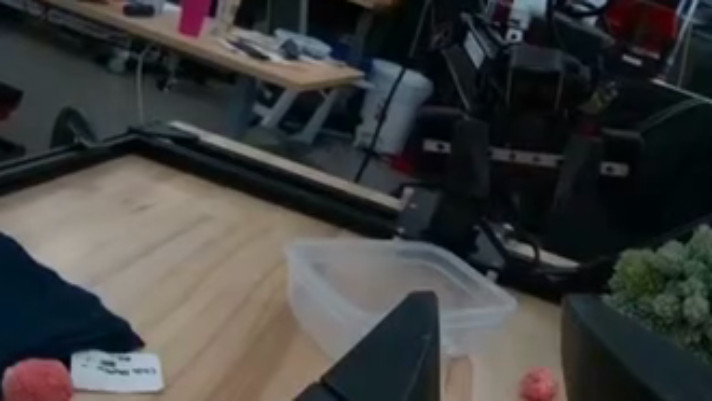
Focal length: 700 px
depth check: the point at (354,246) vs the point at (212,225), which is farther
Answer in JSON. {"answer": "point at (212,225)"}
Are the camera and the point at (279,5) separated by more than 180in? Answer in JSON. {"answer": false}
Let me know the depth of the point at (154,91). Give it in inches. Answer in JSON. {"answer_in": 164}
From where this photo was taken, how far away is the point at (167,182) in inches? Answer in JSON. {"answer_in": 30}
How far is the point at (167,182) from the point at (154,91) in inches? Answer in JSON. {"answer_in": 141}
